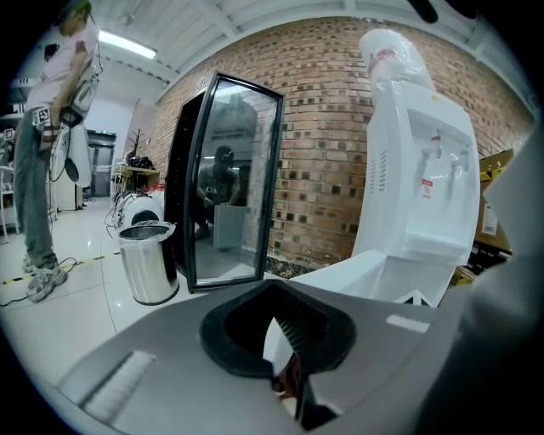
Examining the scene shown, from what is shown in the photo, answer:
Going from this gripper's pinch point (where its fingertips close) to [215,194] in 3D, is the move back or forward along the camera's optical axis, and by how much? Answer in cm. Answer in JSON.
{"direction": "forward", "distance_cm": 38.5}

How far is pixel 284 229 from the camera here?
74.7 centimetres

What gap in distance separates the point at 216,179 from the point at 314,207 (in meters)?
0.496

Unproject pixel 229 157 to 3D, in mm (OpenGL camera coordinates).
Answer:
(-172, 246, -496)

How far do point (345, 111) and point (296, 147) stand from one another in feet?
1.155

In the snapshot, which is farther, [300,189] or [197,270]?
[300,189]

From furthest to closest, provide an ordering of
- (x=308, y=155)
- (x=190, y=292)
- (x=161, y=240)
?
(x=308, y=155)
(x=190, y=292)
(x=161, y=240)

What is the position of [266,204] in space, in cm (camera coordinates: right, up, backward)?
(-2.2, 5.5, -59.1)

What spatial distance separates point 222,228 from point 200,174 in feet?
0.796

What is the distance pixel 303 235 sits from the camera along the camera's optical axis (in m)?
0.701

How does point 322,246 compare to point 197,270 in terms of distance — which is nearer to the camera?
point 197,270

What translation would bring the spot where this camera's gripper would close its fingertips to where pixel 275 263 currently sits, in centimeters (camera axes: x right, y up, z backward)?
(2.1, -24.4, -66.0)

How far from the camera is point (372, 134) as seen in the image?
13.59 inches

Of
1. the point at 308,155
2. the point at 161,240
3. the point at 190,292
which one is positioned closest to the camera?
the point at 161,240

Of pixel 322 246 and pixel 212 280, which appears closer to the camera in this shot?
pixel 212 280

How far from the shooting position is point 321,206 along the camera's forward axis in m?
0.646

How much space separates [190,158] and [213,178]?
4.65 inches

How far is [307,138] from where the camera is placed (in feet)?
2.087

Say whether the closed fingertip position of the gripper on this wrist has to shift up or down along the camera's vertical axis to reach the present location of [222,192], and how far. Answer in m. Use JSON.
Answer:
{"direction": "up", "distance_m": 0.152}

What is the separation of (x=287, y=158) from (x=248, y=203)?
36.0 cm

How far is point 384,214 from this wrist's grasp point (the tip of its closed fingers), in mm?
314

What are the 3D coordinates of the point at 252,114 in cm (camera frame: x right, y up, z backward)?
(-8.8, 47.2, -49.7)

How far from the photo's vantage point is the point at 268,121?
0.536 meters

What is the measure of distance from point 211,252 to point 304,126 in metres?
0.825

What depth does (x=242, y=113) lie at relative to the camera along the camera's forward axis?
1.569 ft

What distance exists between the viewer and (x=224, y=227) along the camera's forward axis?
54.1 cm

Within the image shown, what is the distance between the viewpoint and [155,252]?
392 mm
